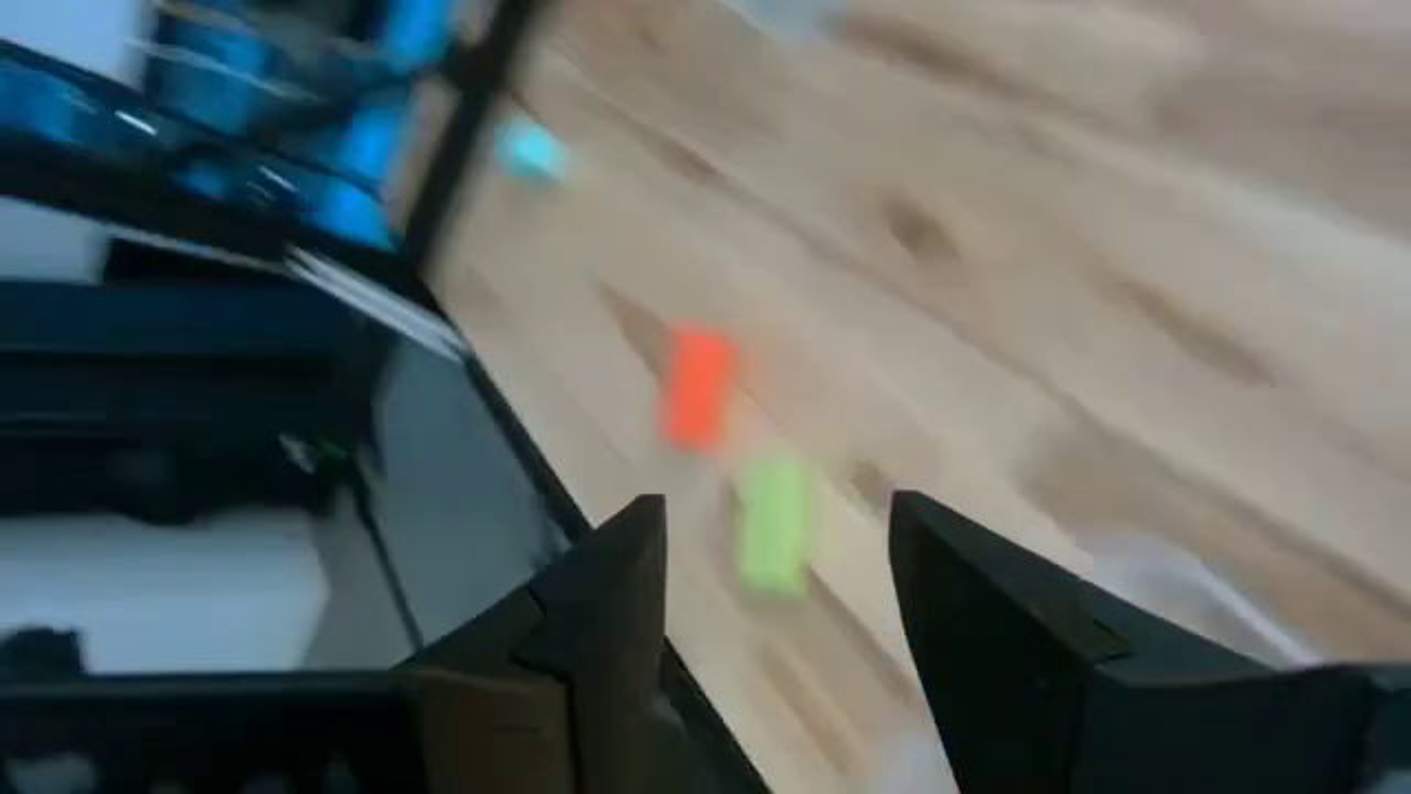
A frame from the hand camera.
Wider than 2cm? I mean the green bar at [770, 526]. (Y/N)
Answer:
Y
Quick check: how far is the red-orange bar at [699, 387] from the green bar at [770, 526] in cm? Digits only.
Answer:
8.7
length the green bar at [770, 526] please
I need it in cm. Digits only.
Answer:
7.0
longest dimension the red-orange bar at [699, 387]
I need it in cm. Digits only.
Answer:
6.6
